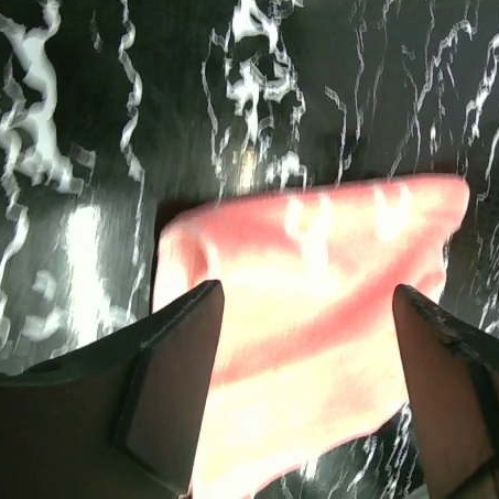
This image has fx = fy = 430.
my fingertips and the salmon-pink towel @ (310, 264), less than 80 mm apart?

No

